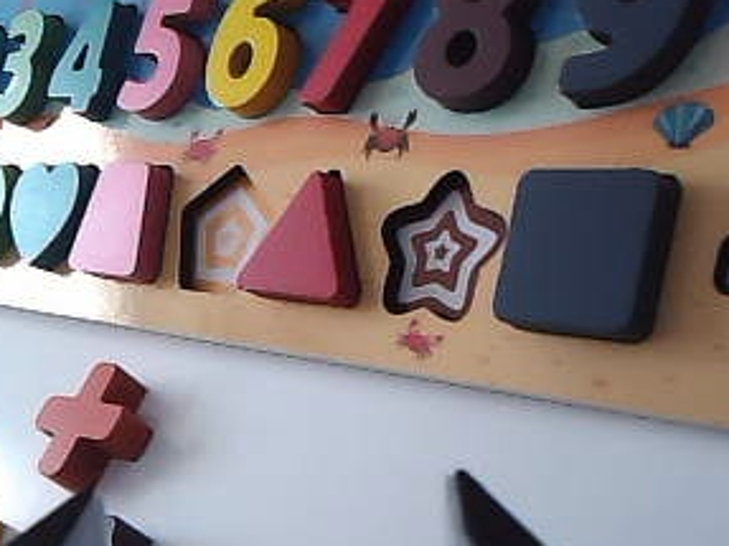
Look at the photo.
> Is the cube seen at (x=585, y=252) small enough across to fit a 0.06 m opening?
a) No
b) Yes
b) Yes
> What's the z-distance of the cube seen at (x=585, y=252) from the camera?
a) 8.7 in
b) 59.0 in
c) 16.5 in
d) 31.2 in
a) 8.7 in
